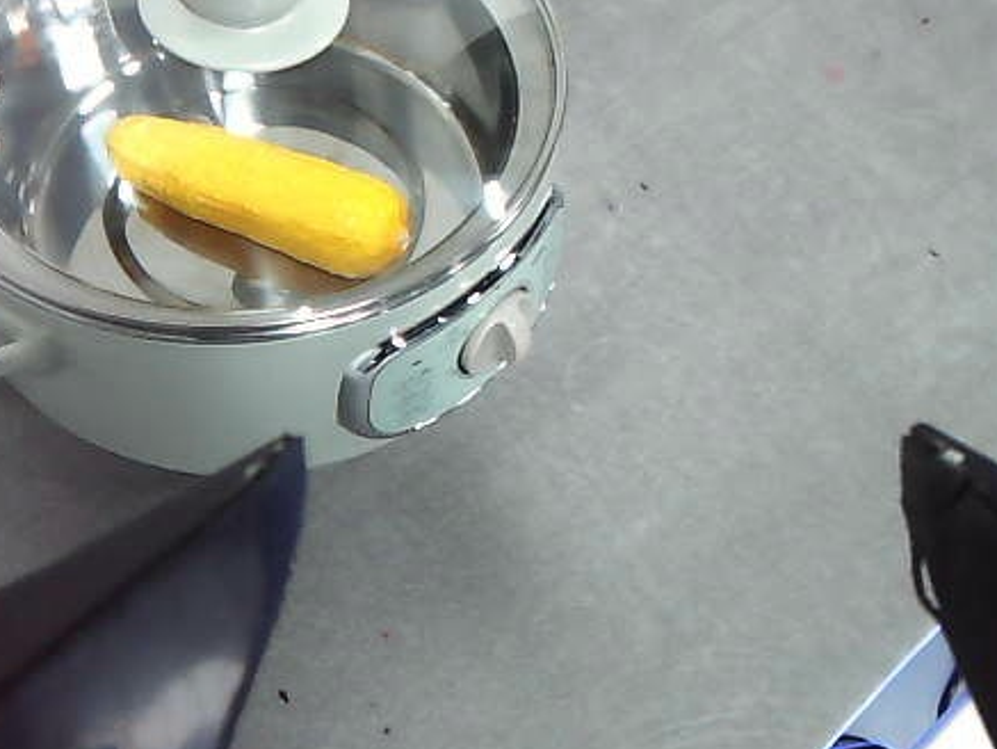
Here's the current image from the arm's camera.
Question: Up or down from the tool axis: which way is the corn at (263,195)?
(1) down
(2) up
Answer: (1)

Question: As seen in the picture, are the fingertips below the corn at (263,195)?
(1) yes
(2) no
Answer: (1)

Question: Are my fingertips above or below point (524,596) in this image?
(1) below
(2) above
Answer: (2)

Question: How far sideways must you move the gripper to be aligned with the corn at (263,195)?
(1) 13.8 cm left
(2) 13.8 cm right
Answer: (1)

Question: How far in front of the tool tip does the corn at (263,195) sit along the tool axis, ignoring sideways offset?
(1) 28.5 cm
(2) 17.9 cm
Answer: (1)

